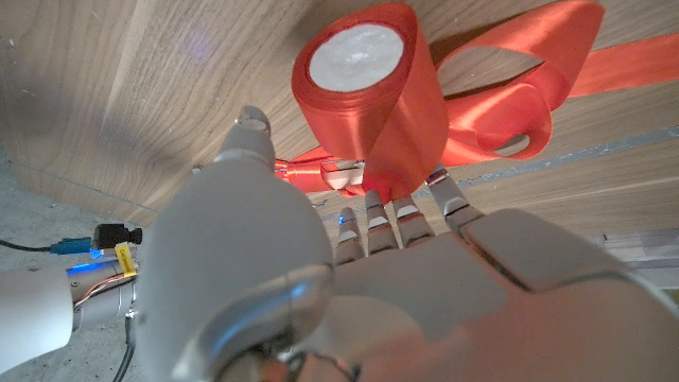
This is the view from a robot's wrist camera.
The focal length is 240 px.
[request] Tell me the distance from the viewpoint to the spot at [80, 310]. Roughly is fine.
[reply] Depth: 22 centimeters.
[request] In the actual world, the spot at [80, 310] is how far from the spot at [158, 86]? Roughly is fine.
[reply] About 21 centimeters, straight-line.
[request] Please report the distance between the lens and the spot at [591, 14]. Roughly is fine.
[reply] The camera is 14 centimeters from the spot at [591, 14].
[request] Tell me how far into the scene the spot at [171, 141] sits, measured from the camera. Roughly is fine.
[reply] 33 centimeters or so.
[request] Give me the range from the camera to the spot at [161, 108]. Roughly is fine.
[reply] Roughly 27 centimeters from the viewpoint.
[request] Tell me if the spot at [109, 220] is nearer to the camera than 34 centimeters. Return a boolean.
[reply] false
[request] Depth to the spot at [158, 86], please. Roughly is fine.
[reply] 24 centimeters from the camera.
[request] Work out how far the spot at [110, 51] is from the camera's viewpoint. Roughly is fine.
[reply] It's roughly 22 centimeters from the lens.
